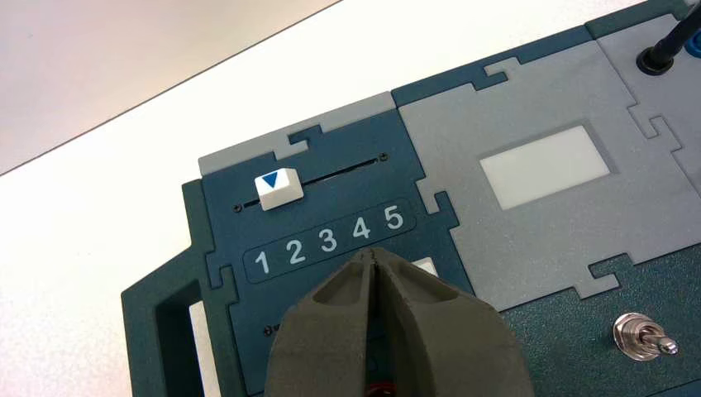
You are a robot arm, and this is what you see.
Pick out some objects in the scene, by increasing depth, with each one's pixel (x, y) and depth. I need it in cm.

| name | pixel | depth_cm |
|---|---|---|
| metal toggle switch | [640, 338] | 13.1 |
| blue gray task board | [555, 182] | 15.2 |

